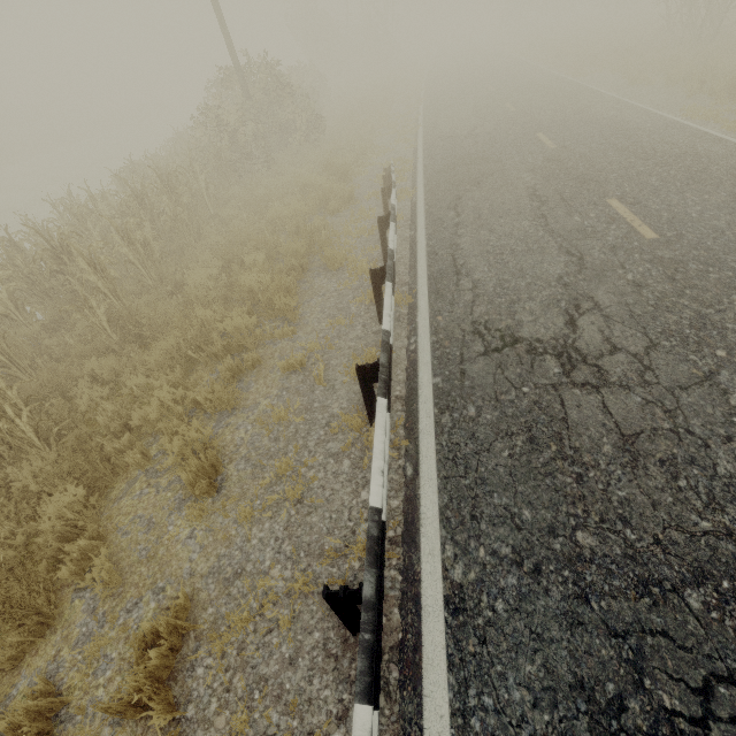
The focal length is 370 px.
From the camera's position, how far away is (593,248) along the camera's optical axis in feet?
19.4

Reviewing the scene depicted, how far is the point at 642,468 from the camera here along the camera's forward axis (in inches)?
126

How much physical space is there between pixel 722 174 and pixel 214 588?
10.8 meters

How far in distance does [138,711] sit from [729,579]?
430 centimetres

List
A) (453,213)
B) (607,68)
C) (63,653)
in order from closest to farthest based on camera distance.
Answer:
1. (63,653)
2. (453,213)
3. (607,68)

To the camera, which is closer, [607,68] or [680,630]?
[680,630]

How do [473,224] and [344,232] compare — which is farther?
[344,232]

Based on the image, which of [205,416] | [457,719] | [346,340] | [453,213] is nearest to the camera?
[457,719]

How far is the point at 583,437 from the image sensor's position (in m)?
3.53

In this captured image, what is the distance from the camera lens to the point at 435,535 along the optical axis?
125 inches

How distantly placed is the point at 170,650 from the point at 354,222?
8.71 meters

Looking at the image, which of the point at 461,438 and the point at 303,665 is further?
the point at 461,438

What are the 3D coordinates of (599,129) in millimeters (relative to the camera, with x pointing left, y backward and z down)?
(-6705, -10648, -6905)

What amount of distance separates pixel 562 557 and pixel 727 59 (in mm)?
22738

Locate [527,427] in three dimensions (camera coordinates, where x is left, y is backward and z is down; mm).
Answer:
(-1620, -3742, 602)

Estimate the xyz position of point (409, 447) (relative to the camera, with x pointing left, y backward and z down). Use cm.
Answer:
(-45, -396, 86)

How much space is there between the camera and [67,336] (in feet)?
24.0

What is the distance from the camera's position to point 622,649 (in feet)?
7.80

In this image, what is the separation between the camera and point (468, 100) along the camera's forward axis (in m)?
17.7
